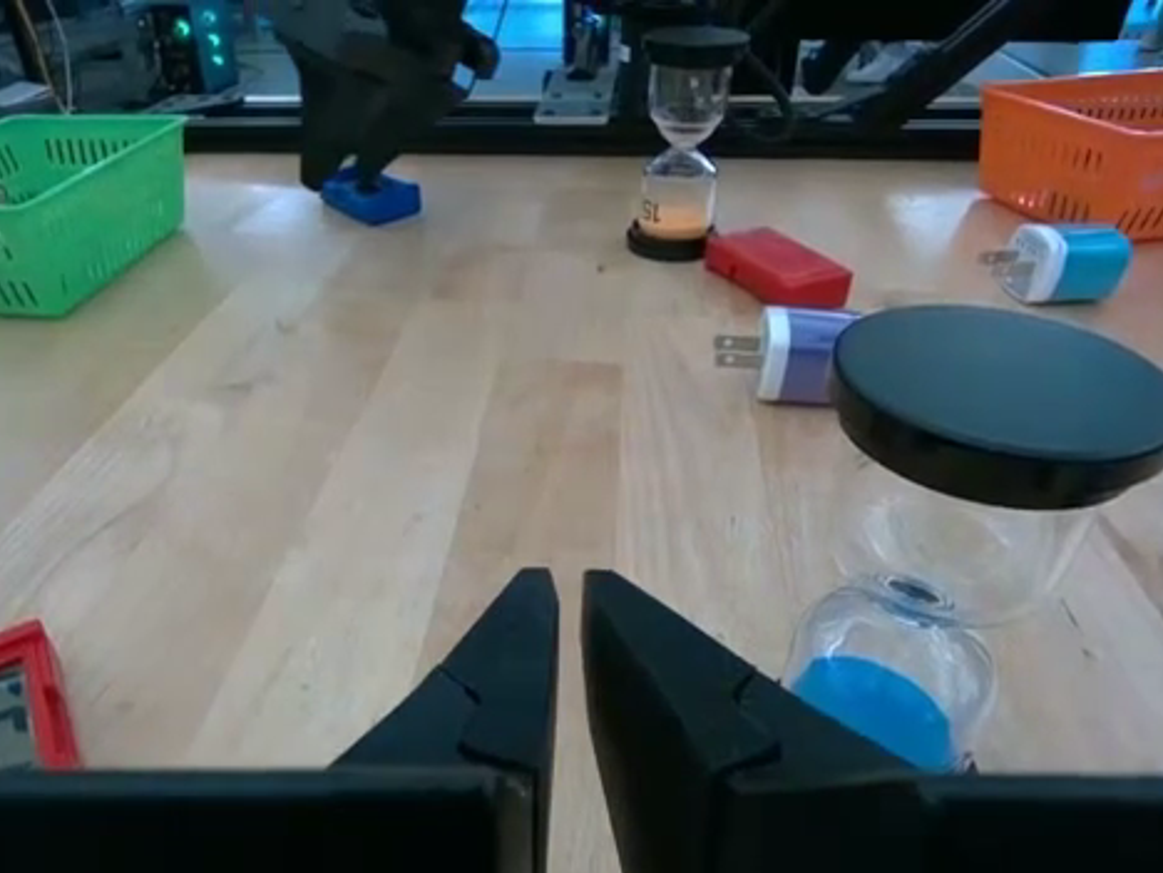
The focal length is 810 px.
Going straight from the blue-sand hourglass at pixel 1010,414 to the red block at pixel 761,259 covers 10.4 inches.
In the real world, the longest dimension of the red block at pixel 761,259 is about 2.7 inches.
